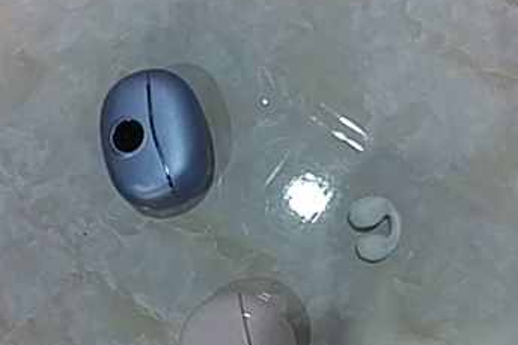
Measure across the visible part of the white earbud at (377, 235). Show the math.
True size ≈ 2.8 cm
Edge pixels: (369, 196), (383, 258)
Size in the image = √((383 − 369)² + (258 − 196)²) = 64 px
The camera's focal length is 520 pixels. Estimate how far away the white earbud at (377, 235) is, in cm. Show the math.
Distance = focal length × true size ÷ size in the image = 520 × 2.8 ÷ 64 = 22.8 cm
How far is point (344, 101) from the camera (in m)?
0.24
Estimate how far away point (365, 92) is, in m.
0.24
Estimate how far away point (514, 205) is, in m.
0.23
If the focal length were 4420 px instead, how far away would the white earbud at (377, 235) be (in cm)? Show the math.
Distance = focal length × true size ÷ size in the image = 4420 × 2.8 ÷ 64 = 193.4 cm
